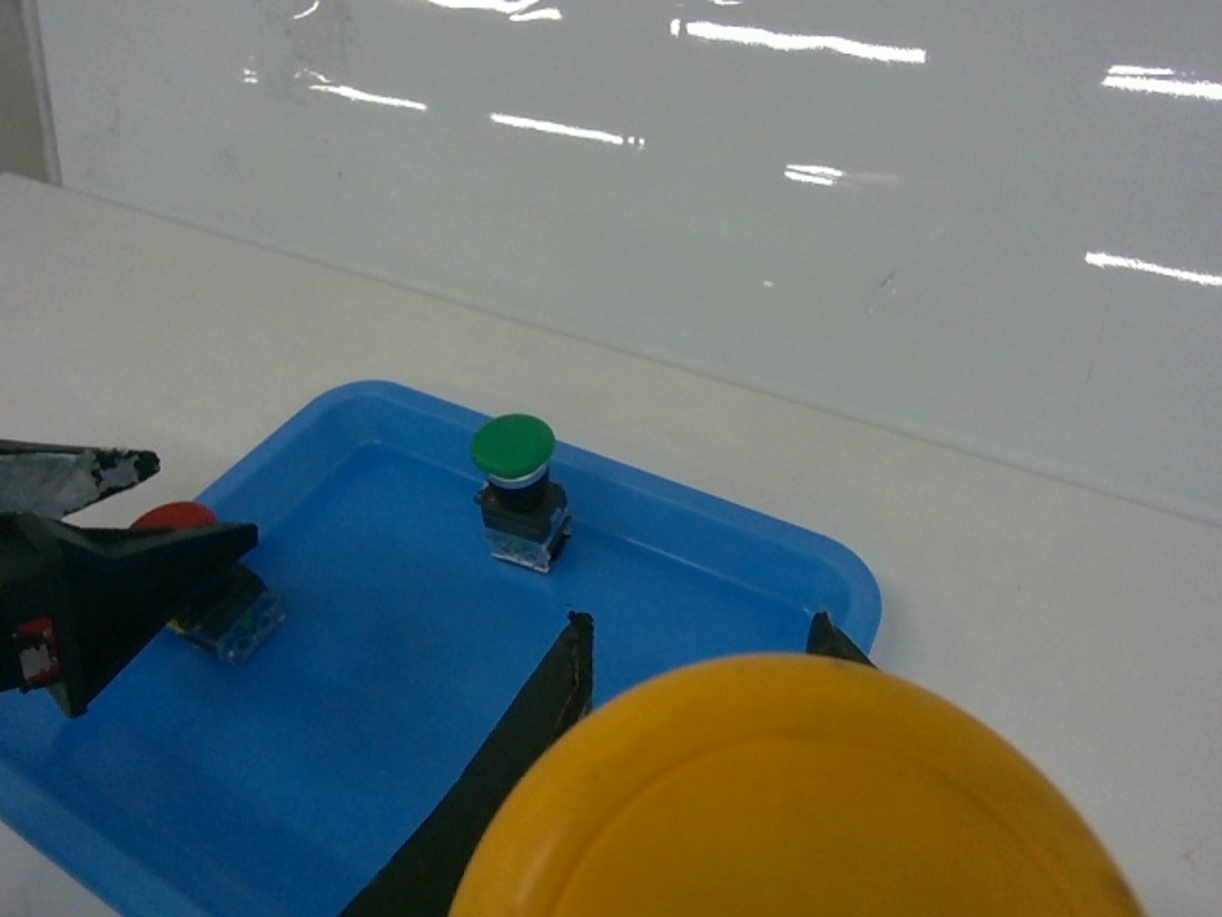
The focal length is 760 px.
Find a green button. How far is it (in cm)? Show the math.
Location: (516, 444)
Edges: (472, 447), (552, 447)
Size in pixels = 552 − 472 = 80 px
Real size ≈ 3.6 cm
Distance from the camera = focal length × real size / size in pixels = 760 × 3.6 / 80 = 34.2 cm
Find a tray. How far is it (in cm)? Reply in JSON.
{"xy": [214, 788], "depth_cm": 30.8}
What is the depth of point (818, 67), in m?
0.414
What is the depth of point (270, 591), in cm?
35.6
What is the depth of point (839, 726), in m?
0.068
